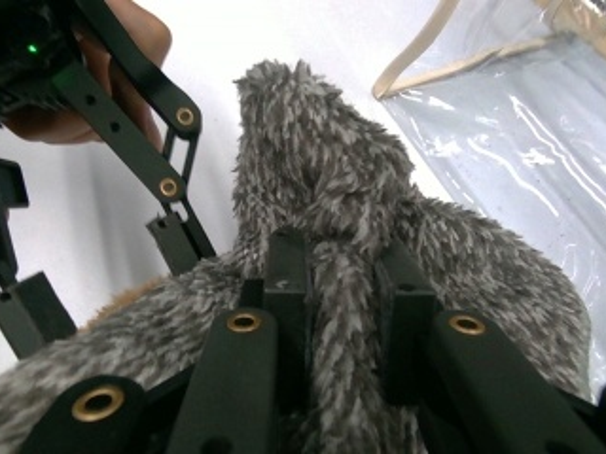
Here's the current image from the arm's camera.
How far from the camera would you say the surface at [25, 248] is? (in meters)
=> Approximately 0.233 metres.
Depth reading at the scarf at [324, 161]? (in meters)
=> Approximately 0.095 metres.
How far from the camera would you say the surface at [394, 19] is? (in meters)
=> Approximately 0.365 metres.
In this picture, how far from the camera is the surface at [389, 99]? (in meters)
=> Approximately 0.312 metres.
